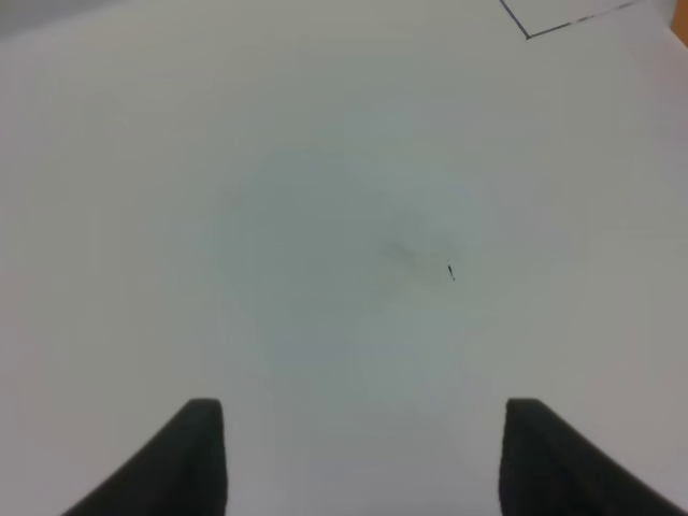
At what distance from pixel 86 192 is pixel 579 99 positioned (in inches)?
13.95

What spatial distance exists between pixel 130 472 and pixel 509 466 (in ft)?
0.214

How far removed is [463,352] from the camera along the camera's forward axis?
0.369 m

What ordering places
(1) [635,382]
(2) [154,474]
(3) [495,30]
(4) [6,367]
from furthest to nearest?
(3) [495,30] > (4) [6,367] > (1) [635,382] > (2) [154,474]

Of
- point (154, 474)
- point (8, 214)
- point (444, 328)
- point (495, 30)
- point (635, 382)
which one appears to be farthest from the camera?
point (495, 30)

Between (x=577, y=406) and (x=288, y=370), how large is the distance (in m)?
0.159

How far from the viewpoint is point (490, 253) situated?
1.313 ft

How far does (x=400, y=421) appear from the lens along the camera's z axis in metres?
0.353

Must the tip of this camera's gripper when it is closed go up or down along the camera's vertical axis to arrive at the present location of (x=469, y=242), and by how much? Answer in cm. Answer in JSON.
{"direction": "up", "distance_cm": 4.3}

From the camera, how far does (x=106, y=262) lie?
437mm

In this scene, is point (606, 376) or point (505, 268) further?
point (505, 268)

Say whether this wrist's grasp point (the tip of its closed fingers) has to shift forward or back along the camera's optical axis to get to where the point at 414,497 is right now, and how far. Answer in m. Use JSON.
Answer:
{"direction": "forward", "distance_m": 0.208}

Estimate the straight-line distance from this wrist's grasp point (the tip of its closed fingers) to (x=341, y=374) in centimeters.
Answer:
25.1

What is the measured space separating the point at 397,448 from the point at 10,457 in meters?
0.219

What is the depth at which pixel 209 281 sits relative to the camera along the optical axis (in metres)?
0.418

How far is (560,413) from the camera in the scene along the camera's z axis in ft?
1.125

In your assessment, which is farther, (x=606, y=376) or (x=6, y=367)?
(x=6, y=367)

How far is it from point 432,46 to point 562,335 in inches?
10.00

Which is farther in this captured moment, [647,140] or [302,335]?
[647,140]

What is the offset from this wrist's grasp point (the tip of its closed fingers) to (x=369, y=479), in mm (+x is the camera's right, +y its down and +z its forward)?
(7, 83, 215)

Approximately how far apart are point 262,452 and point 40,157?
29.8 centimetres

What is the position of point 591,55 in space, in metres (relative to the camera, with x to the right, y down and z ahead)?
(0.175, -0.149, 0.475)

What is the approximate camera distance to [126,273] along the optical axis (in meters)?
0.431

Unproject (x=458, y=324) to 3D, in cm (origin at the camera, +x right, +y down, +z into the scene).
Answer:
(6.3, 3.6, 37.9)

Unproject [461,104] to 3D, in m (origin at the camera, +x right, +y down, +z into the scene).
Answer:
(0.080, -0.113, 0.468)

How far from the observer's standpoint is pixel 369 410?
0.359 metres

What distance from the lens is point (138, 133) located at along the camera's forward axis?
1.633ft
